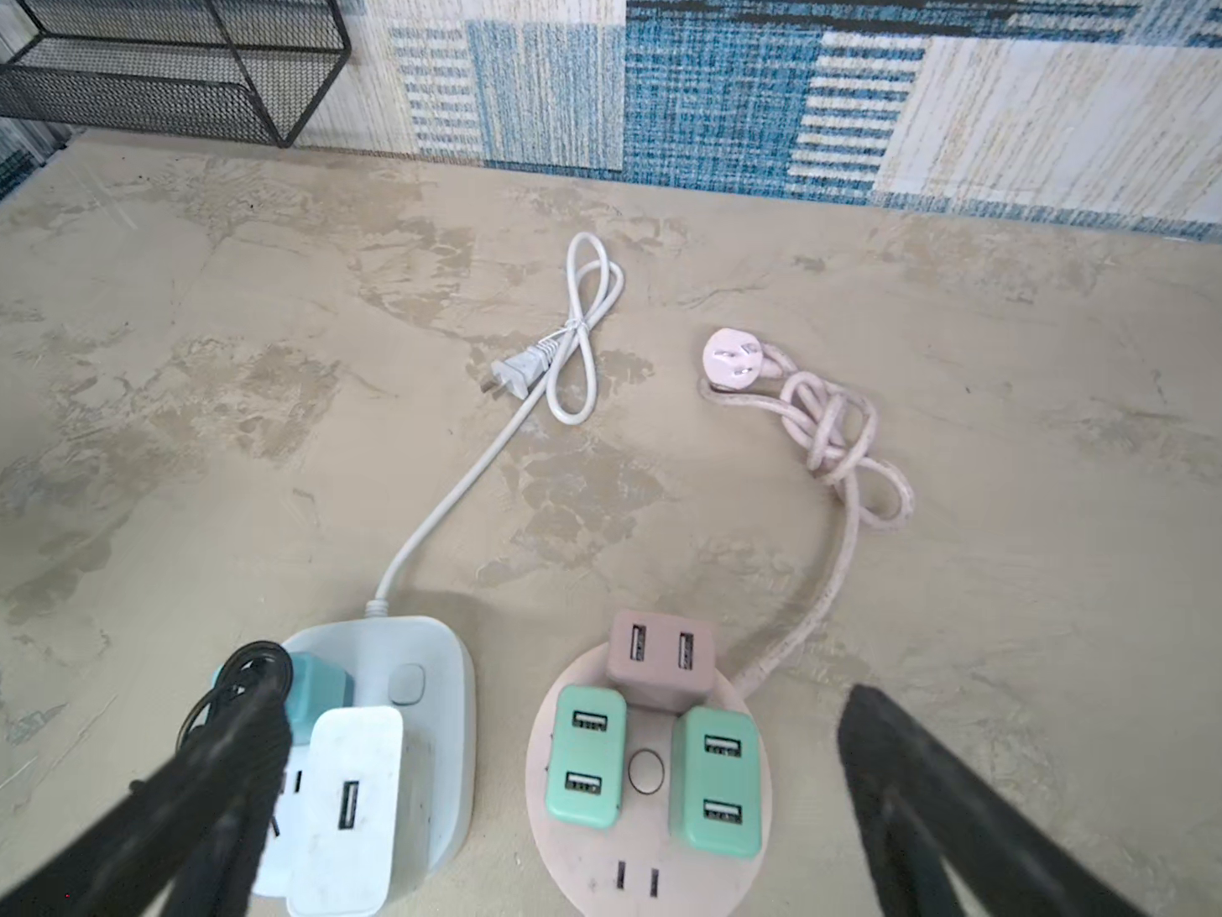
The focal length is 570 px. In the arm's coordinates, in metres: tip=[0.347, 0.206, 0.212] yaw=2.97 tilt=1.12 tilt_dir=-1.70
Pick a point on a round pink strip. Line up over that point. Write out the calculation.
Round pink strip: at (640, 877)
Spot straight below the gripper: (589, 799)
Error right in the image ≈ 0.017 m
Error up in the image ≈ -0.020 m
Image right, in the arm's axes = (cos(yaw), sin(yaw)) = (cos(2.97), sin(2.97)) = (-0.985, 0.171)
Image up, in the arm's axes = (-sin(yaw), cos(yaw)) = (-0.171, -0.985)
Move = error right × image right + error up × image up = 0.017 × (-0.985, 0.171) + (-0.020) × (-0.171, -0.985) = (-0.013, 0.023) m
Target = tip + move = (0.347, 0.206) + (-0.013, 0.023) = (0.334, 0.229) m
Distance to move = √((-0.013)² + 0.023²) = 0.026 m
Lined up before the move (within 0.02 m)? 0.026 ≥ 0.02, so no
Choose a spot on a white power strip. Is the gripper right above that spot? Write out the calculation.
White power strip: at (433, 695)
Spot straight below the gripper: (589, 799)
Error right in the image ≈ -0.071 m
Error up in the image ≈ 0.041 m
Image right, in the arm's axes = (cos(yaw), sin(yaw)) = (cos(2.97), sin(2.97)) = (-0.985, 0.171)
Image up, in the arm's axes = (-sin(yaw), cos(yaw)) = (-0.171, -0.985)
Move = error right × image right + error up × image up = -0.071 × (-0.985, 0.171) + 0.041 × (-0.171, -0.985) = (0.063, -0.053) m
Target = tip + move = (0.347, 0.206) + (0.063, -0.053) = (0.410, 0.153) m
Distance to move = √(0.063² + (-0.053)²) = 0.082 m
Lined up (within 0.02 m)? 0.082 ≥ 0.02, so no
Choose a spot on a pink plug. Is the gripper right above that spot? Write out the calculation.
Pink plug: at (733, 359)
Spot straight below the gripper: (589, 799)
Error right in the image ≈ 0.091 m
Error up in the image ≈ 0.212 m
Image right, in the arm's axes = (cos(yaw), sin(yaw)) = (cos(2.97), sin(2.97)) = (-0.985, 0.171)
Image up, in the arm's axes = (-sin(yaw), cos(yaw)) = (-0.171, -0.985)
Move = error right × image right + error up × image up = 0.091 × (-0.985, 0.171) + 0.212 × (-0.171, -0.985) = (-0.126, -0.193) m
Target = tip + move = (0.347, 0.206) + (-0.126, -0.193) = (0.221, 0.013) m
Distance to move = √((-0.126)² + (-0.193)²) = 0.230 m
Lined up (within 0.02 m)? 0.230 ≥ 0.02, so no
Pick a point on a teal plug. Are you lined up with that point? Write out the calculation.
Teal plug: at (313, 687)
Spot straight below the gripper: (589, 799)
Error right in the image ≈ -0.108 m
Error up in the image ≈ 0.036 m
Image right, in the arm's axes = (cos(yaw), sin(yaw)) = (cos(2.97), sin(2.97)) = (-0.985, 0.171)
Image up, in the arm's axes = (-sin(yaw), cos(yaw)) = (-0.171, -0.985)
Move = error right × image right + error up × image up = -0.108 × (-0.985, 0.171) + 0.036 × (-0.171, -0.985) = (0.100, -0.054) m
Target = tip + move = (0.347, 0.206) + (0.100, -0.054) = (0.447, 0.152) m
Distance to move = √(0.100² + (-0.054)²) = 0.114 m
Lined up (within 0.02 m)? 0.114 ≥ 0.02, so no
